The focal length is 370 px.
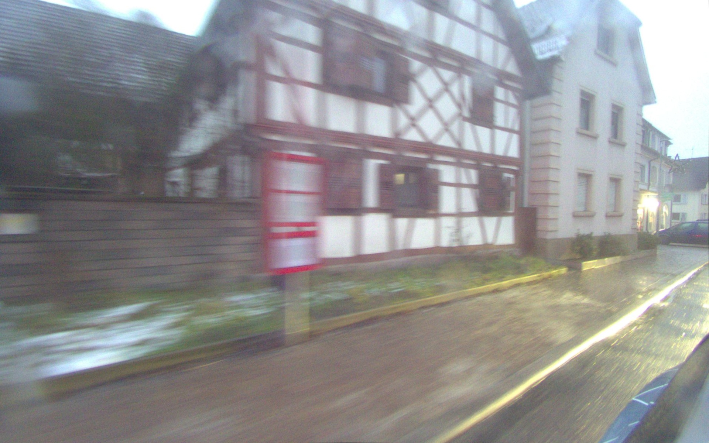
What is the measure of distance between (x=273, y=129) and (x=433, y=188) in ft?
12.9

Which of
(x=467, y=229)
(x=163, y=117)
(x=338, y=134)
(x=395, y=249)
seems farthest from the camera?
(x=467, y=229)

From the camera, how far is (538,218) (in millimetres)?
11408

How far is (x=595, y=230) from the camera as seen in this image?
1287cm

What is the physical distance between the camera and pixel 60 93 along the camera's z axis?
174 inches

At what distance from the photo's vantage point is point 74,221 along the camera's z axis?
4863 mm

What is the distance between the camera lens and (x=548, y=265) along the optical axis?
9578 millimetres

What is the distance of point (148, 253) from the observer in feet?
17.5

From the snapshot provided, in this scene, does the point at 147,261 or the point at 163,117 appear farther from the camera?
the point at 163,117

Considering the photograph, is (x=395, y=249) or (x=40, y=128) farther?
(x=395, y=249)

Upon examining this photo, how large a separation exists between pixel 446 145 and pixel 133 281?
685 centimetres

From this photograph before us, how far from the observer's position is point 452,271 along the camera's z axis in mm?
7672

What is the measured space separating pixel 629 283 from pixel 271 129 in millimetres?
8644

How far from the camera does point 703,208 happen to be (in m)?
48.3

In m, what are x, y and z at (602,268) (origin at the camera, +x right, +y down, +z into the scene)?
(7.47, 1.44, 10.82)

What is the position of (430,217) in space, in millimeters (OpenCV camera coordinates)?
(1870, 17, 8468)

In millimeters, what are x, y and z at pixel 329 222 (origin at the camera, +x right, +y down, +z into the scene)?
(-392, 97, 6947)

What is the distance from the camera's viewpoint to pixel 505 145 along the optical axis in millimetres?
10015

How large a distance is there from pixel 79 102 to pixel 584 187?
46.0ft

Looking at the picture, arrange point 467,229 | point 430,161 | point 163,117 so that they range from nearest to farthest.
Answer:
point 163,117, point 430,161, point 467,229

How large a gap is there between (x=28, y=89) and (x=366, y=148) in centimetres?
521

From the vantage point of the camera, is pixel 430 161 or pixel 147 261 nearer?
pixel 147 261

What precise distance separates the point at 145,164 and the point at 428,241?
19.5ft
